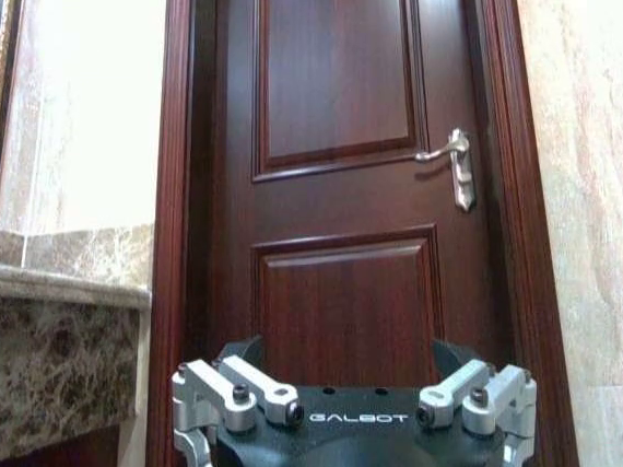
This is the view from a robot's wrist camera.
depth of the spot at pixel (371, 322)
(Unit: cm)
80.4 cm.
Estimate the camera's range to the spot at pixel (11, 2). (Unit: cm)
89.2 cm.
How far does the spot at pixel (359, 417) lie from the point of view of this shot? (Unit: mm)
130 mm.
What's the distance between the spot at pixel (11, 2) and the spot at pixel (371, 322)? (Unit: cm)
103.5 cm.
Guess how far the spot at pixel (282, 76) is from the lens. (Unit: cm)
95.9 cm.
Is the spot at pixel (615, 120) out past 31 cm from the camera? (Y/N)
Y.
